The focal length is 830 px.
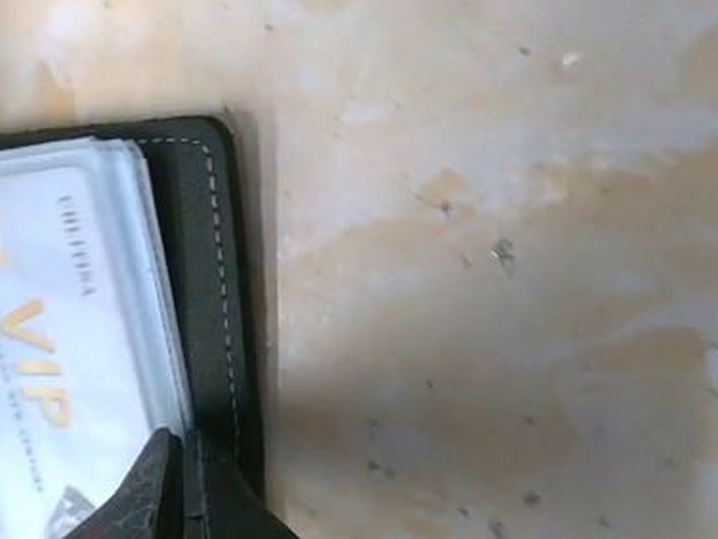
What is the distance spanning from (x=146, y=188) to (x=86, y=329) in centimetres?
3.0

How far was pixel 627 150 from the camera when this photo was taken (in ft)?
0.376

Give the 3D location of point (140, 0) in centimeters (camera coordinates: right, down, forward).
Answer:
(-3.8, -4.6, 14.0)

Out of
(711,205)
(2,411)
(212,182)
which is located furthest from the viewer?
(2,411)

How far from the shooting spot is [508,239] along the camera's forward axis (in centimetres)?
12.2

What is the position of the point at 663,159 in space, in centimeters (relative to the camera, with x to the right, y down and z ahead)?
(3.7, -1.3, 11.3)

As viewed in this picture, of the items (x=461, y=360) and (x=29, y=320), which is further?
(x=29, y=320)

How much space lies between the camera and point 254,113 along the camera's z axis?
135 millimetres

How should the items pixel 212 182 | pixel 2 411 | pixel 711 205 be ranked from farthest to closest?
1. pixel 2 411
2. pixel 212 182
3. pixel 711 205

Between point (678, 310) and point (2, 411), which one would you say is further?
point (2, 411)

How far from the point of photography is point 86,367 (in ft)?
0.482

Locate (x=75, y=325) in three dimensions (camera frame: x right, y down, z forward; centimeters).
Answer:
(-5.2, 1.0, 14.5)

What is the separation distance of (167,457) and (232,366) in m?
0.023

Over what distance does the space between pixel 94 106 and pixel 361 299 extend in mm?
62

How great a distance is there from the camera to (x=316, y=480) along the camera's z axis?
14.1 cm

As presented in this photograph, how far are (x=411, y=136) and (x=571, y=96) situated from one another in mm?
22

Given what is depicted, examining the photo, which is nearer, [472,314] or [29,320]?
[472,314]

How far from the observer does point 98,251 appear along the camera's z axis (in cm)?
13.9

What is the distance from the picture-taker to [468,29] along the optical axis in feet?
0.394

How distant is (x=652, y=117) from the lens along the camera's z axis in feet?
0.371

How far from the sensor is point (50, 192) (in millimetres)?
140

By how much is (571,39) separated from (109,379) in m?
0.093

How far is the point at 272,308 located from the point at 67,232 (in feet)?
0.128
